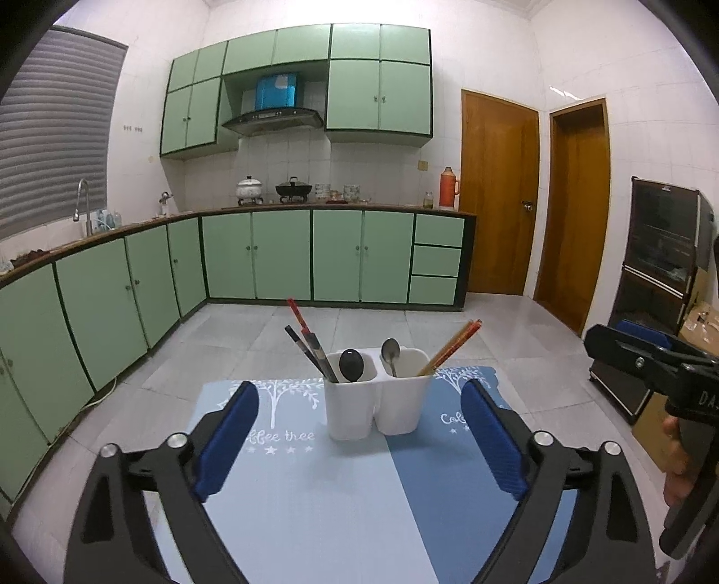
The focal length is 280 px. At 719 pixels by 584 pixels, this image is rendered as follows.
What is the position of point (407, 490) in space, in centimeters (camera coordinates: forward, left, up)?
(29.9, -6.3, -24.2)

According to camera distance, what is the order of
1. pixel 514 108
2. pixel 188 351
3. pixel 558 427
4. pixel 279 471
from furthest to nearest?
pixel 514 108 > pixel 188 351 > pixel 558 427 > pixel 279 471

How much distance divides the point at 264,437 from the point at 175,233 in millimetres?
1789

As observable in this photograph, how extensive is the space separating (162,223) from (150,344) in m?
0.775

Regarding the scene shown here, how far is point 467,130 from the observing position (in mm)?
2015

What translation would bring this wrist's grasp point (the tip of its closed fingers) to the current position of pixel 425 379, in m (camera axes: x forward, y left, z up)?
(0.218, -0.088, -0.062)

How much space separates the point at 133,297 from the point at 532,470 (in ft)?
5.646

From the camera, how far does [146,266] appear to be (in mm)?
1273

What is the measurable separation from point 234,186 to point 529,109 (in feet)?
10.000

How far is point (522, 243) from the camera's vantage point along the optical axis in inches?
94.95

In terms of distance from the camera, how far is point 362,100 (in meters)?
1.595

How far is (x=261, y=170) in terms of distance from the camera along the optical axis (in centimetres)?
220.1

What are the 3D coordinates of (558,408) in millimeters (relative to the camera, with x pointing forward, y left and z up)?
(1052, -1001, -517)

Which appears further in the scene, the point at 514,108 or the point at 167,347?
the point at 514,108

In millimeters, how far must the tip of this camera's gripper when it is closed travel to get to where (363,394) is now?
226

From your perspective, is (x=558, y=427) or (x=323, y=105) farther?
(x=323, y=105)

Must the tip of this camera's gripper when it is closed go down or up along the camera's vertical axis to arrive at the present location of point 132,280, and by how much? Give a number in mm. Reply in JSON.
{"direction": "up", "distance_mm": 174}

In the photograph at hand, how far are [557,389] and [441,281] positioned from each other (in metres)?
1.152

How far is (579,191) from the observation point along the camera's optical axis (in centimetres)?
178.4

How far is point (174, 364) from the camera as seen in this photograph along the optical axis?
1.295m

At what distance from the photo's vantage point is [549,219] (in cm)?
215.2

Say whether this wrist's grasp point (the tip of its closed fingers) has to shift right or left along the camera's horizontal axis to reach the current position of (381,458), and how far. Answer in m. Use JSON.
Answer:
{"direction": "right", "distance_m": 0.031}

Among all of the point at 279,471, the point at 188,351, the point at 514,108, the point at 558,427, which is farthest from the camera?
the point at 514,108

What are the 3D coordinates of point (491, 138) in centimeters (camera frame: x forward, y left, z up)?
(202.7, -124.1, 157.6)

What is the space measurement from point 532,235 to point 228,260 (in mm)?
2877

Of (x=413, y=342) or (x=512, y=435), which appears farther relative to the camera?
(x=413, y=342)

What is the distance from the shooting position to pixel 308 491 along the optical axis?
29.3 cm
